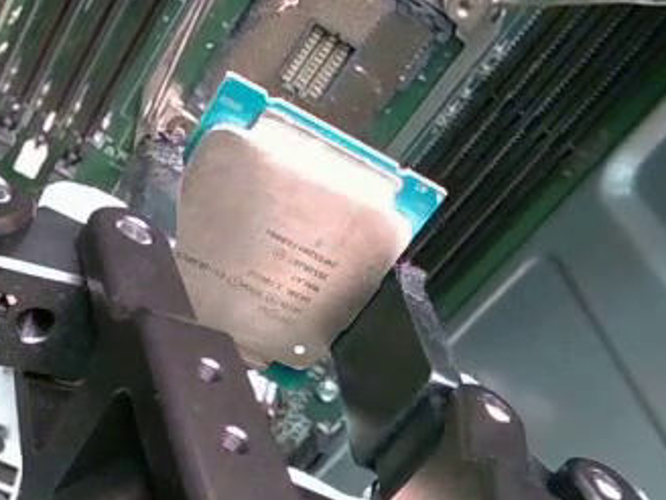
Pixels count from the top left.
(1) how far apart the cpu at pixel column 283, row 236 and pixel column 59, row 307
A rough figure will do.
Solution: Pixel column 59, row 307 lies at a distance from the cpu at pixel column 283, row 236 of about 5 cm.
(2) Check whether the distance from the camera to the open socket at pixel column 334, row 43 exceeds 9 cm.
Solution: yes
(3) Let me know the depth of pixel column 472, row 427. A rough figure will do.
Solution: The camera is separated from pixel column 472, row 427 by 12 cm.
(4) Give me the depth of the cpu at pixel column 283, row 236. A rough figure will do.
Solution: The scene depth at the cpu at pixel column 283, row 236 is 14 cm.
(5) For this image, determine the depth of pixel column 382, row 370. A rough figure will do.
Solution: Pixel column 382, row 370 is at a depth of 14 cm.
